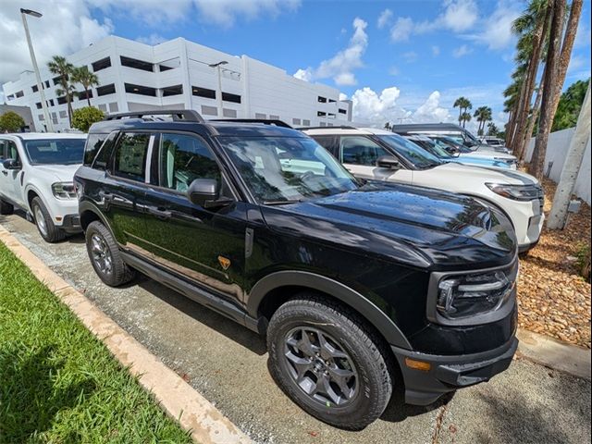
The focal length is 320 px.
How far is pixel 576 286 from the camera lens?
3605 mm

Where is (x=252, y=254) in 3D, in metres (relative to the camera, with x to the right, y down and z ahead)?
(-0.29, 0.22, 2.13)

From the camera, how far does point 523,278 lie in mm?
3830

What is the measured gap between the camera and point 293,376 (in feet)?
6.95

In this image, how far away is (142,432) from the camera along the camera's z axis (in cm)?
188

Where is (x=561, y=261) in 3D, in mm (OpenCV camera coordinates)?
(3572, 528, 4238)

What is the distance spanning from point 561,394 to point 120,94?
45204mm

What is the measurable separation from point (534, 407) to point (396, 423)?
97 centimetres

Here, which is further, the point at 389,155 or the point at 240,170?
the point at 389,155

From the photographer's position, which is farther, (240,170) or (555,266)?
(555,266)

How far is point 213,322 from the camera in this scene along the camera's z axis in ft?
10.3

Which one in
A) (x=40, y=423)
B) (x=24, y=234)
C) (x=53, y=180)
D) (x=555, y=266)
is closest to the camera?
(x=40, y=423)

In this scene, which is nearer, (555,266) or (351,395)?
(351,395)

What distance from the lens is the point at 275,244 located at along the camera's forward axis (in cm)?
200

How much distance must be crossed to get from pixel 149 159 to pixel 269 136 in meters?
1.15

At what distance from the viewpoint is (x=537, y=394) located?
2.24m

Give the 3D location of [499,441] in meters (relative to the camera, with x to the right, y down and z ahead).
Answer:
(1.22, 1.33, 1.90)

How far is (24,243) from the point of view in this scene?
207 inches

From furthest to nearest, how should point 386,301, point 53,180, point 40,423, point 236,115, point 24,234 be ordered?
1. point 236,115
2. point 24,234
3. point 53,180
4. point 40,423
5. point 386,301

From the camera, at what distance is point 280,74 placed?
5175 cm

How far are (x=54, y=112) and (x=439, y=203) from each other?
6417 cm

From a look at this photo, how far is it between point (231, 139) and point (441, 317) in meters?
1.95

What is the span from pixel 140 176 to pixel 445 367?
293 centimetres
